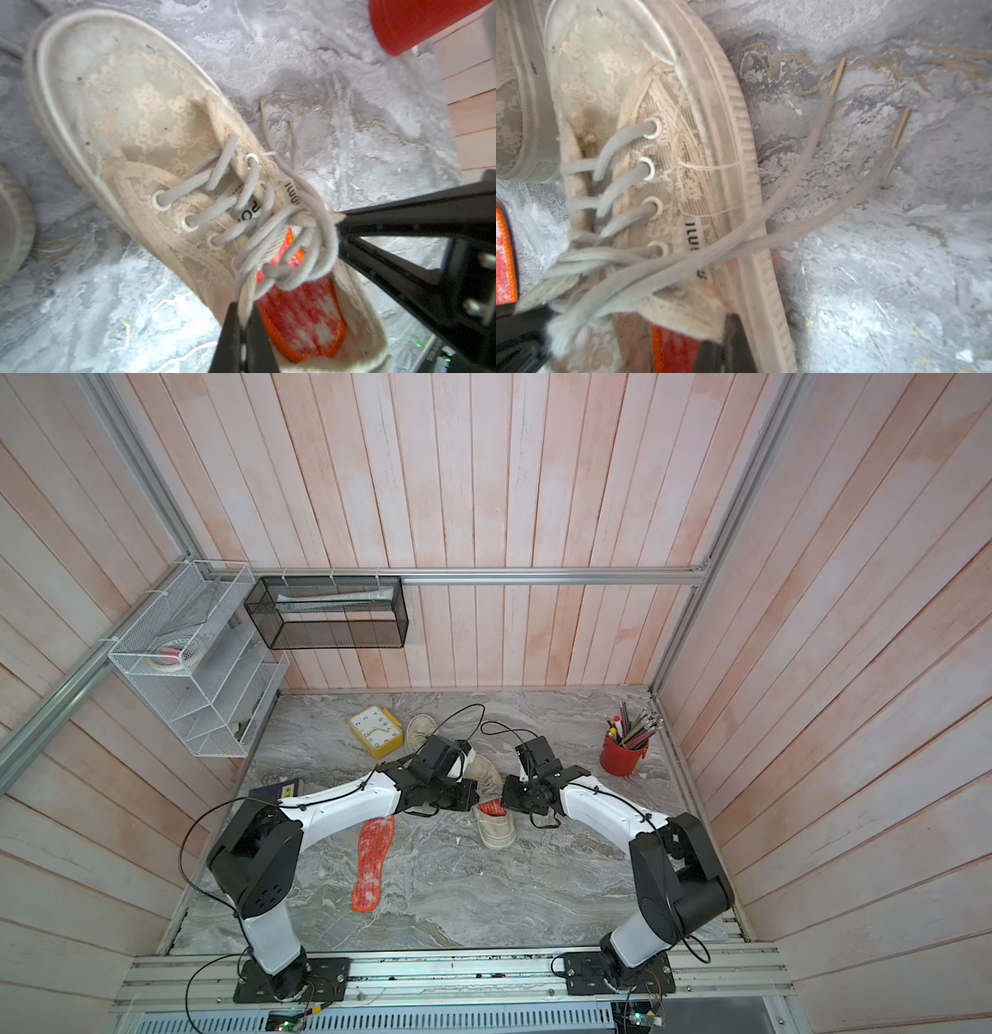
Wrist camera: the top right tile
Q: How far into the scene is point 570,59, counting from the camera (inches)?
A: 5.1 inches
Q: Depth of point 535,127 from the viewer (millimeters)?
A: 168 millimeters
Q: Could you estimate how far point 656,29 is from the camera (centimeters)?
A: 10.4 centimeters
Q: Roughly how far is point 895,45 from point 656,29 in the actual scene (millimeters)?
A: 108 millimeters
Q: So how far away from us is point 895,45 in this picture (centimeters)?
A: 12.8 centimeters
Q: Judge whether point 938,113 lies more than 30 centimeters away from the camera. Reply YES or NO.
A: NO
